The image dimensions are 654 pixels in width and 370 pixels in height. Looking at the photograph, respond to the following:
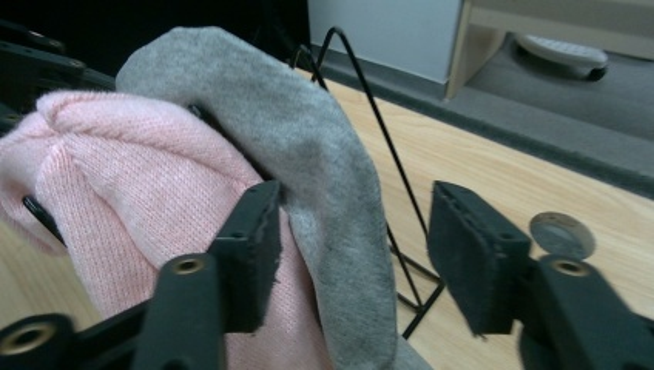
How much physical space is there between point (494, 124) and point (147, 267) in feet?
4.553

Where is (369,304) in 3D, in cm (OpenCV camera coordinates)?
(1.5, 4.2, 11.9)

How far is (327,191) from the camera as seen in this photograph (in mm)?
117

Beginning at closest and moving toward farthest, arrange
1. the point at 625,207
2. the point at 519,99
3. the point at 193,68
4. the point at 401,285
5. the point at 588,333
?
the point at 588,333
the point at 193,68
the point at 401,285
the point at 625,207
the point at 519,99

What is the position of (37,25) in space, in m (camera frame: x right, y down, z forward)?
(-0.842, -0.465, 0.973)

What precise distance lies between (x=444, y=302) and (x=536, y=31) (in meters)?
1.179

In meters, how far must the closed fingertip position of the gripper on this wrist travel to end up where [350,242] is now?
0.015

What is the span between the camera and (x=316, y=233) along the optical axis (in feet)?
0.410

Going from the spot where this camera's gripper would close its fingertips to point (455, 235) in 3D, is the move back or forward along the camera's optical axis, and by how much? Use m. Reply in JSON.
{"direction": "back", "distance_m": 0.028}

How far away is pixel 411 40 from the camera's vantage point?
1.362 m

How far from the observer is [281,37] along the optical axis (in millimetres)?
1482

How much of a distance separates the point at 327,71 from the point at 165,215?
1.714 metres

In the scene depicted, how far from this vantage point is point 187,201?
0.115m

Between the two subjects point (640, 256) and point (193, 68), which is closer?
point (193, 68)

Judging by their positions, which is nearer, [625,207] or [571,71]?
[625,207]

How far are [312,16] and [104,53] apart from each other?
3.017ft

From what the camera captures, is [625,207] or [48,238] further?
[625,207]

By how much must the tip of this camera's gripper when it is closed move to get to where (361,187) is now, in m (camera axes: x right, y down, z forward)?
(0.003, -0.006, 0.004)

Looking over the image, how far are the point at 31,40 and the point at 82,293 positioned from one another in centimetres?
19.8

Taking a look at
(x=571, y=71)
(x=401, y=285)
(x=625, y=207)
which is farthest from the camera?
(x=571, y=71)

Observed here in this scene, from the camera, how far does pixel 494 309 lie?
0.235 feet

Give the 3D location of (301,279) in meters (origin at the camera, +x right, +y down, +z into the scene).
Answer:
(-0.010, 0.039, 0.137)

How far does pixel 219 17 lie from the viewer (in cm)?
136.6

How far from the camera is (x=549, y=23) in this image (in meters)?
1.045

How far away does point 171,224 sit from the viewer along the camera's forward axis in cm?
11.2

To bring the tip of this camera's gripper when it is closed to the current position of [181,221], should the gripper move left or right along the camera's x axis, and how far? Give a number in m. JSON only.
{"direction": "left", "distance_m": 0.058}

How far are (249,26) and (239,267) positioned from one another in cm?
162.0
